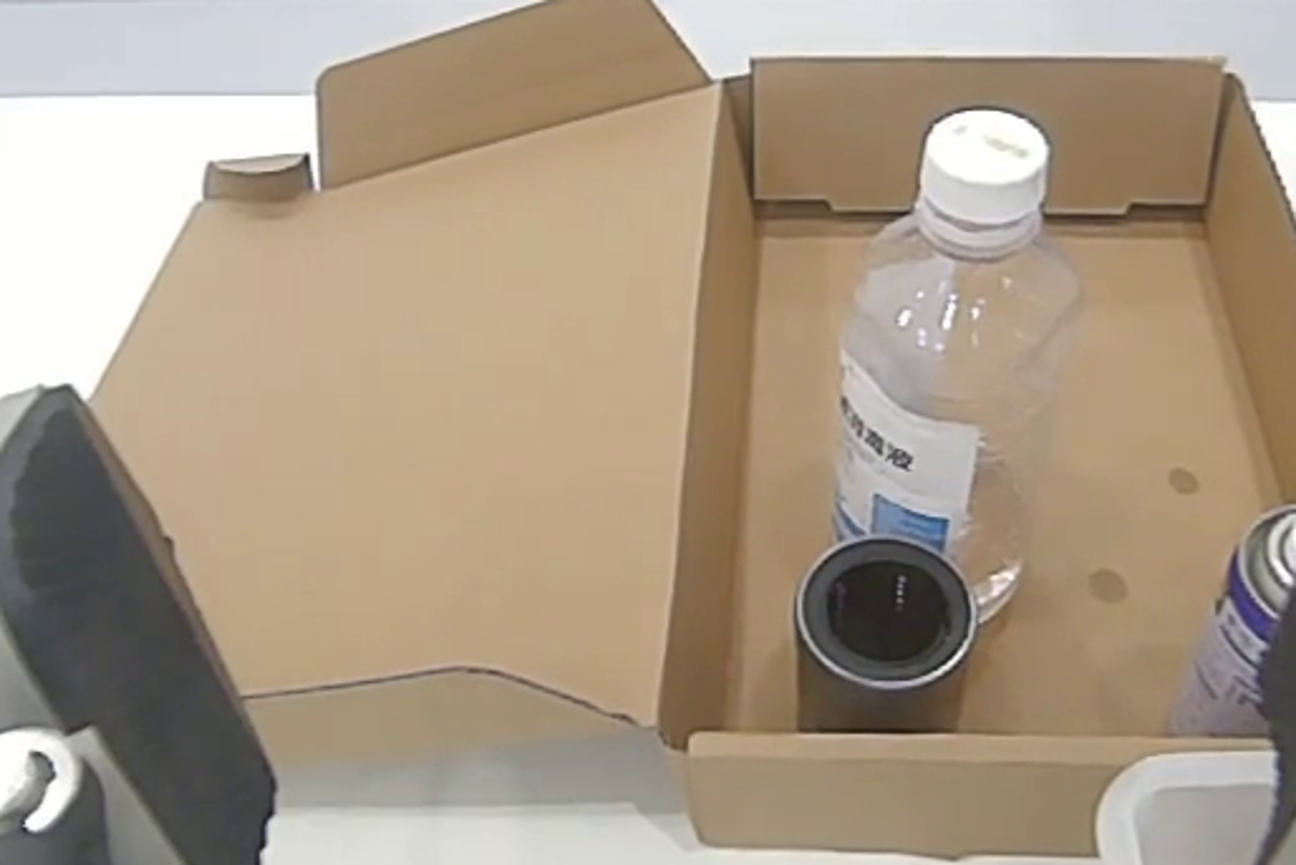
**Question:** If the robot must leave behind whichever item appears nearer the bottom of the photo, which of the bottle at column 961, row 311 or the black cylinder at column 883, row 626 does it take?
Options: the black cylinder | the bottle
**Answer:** the bottle

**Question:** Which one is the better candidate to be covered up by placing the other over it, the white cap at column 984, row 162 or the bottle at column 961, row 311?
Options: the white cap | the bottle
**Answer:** the white cap

